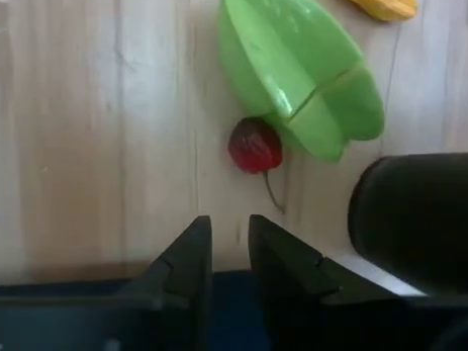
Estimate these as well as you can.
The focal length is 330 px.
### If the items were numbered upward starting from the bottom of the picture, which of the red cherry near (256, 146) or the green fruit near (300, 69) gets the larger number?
the green fruit

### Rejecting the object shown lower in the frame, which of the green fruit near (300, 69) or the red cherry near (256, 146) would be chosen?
the green fruit

